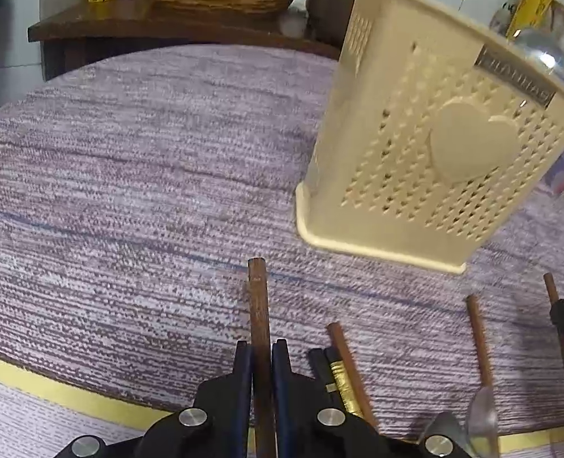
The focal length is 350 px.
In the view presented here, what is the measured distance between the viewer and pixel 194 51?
42.5cm

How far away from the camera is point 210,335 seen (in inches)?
6.17

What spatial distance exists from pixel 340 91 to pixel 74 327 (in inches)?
7.05

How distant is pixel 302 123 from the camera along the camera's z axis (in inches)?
12.94

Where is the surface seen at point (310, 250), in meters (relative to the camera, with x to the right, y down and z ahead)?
(0.018, 0.013, 0.212)

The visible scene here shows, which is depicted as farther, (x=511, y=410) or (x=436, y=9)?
(x=511, y=410)

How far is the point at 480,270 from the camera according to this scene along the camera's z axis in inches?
9.64

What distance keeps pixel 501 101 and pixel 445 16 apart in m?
0.05

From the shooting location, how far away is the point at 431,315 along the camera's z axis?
0.655 feet

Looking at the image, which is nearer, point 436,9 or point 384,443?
point 384,443

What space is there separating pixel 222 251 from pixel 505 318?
0.21m

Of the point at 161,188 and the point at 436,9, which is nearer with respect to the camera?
the point at 436,9

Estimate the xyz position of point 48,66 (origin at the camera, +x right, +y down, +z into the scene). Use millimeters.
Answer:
(-545, -409, 630)

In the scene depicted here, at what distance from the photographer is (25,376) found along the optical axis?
0.11 meters

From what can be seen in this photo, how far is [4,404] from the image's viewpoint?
101mm

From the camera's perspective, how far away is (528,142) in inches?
5.93

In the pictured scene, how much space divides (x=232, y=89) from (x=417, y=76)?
258 mm
